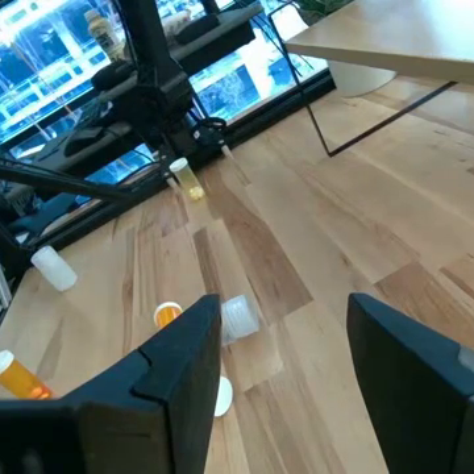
Q: Side offset from my fingertips to the white cap at (0,361)? Reply in plain English.
A: It comes to 239 mm left.
Q: My camera shows the white cap at (0,361); should I move up or down in this frame to point straight at it? Reply in plain English.
A: Shift down, then it points at the white cap at (0,361).
Q: what's the forward distance to the white cap at (0,361) from the fingertips along the gripper's pointing direction
Reply in plain English.
A: Approx. 224 mm.
